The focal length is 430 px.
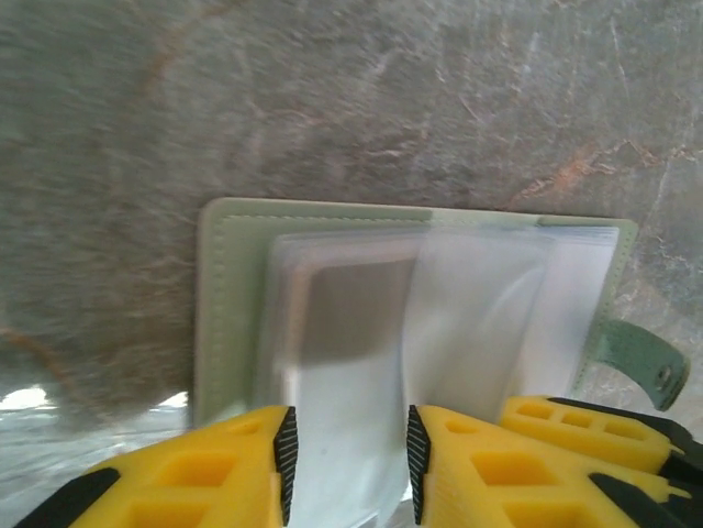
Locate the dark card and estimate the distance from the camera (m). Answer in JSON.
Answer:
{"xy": [358, 301], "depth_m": 0.111}

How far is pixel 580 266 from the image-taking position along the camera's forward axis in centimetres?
16.1

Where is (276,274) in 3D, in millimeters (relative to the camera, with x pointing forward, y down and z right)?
(99, 2, -16)

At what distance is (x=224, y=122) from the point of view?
0.274 ft

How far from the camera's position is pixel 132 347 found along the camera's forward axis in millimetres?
89

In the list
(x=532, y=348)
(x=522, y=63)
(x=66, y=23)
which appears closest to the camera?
(x=66, y=23)

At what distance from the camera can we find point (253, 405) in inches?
4.29

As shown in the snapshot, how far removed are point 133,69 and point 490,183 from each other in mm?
94

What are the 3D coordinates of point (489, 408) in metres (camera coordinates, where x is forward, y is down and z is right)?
(0.148, 0.049, 0.049)

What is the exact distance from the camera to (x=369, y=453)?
5.21 inches

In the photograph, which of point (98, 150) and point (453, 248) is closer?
point (98, 150)

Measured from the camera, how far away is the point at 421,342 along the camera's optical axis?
0.422 ft

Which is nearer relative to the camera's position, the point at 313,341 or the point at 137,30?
the point at 137,30

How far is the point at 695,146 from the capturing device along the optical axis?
17.5cm

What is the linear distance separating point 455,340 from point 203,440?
0.284ft

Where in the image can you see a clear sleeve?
(342, 402)

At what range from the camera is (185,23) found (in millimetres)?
75
